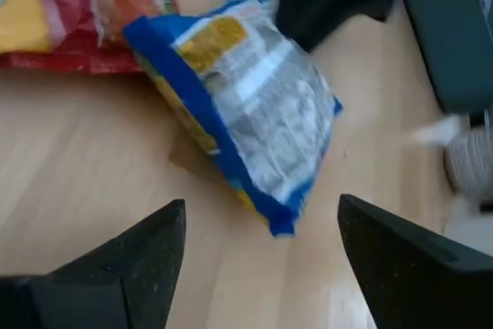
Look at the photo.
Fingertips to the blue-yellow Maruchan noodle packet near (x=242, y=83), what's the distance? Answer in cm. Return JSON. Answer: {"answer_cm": 6.5}
